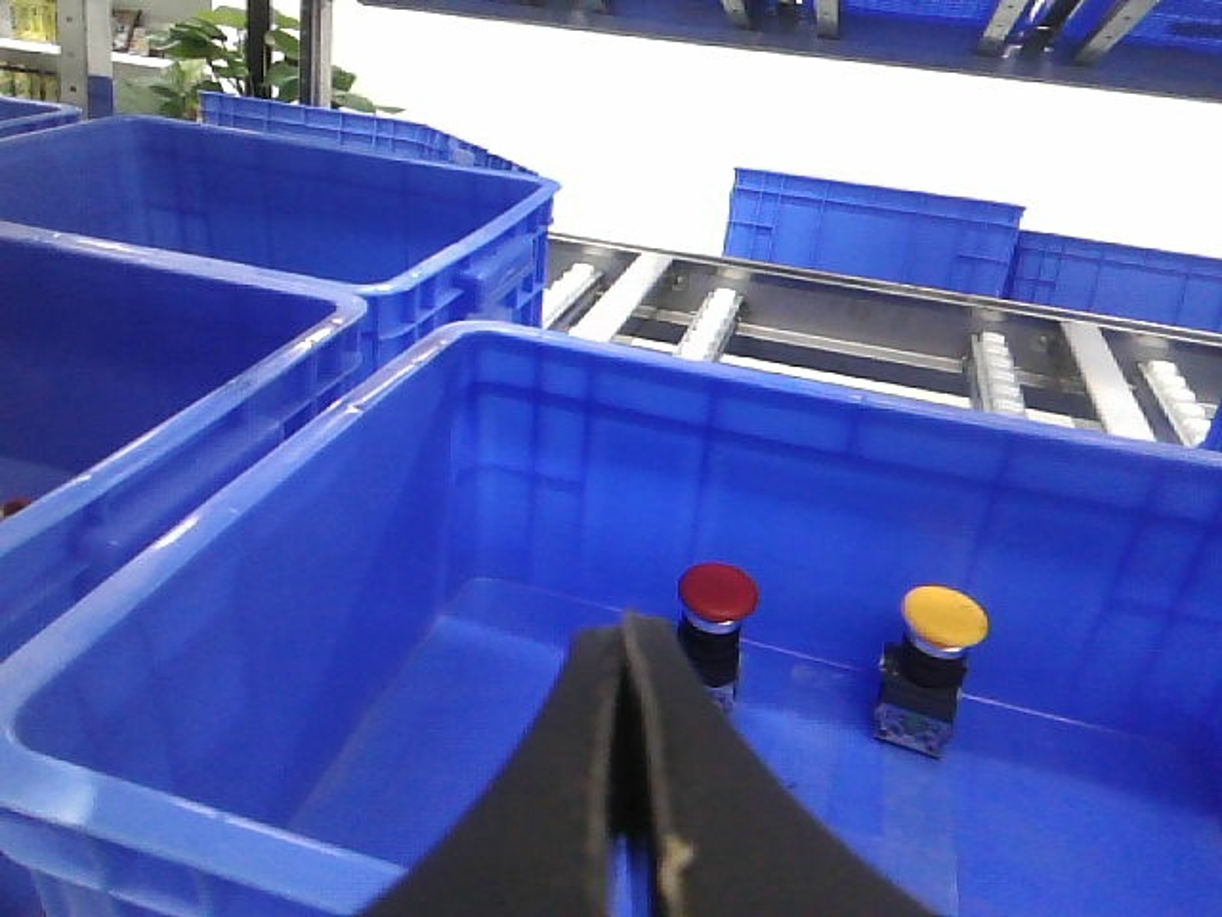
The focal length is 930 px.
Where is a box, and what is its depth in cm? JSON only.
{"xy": [863, 230], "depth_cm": 124.3}
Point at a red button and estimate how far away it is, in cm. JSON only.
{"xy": [718, 593], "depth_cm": 43.0}
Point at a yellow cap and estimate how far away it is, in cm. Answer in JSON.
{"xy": [944, 616], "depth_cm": 42.3}
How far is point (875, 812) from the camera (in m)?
0.42
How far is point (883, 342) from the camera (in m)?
1.02
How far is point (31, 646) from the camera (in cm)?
25.2
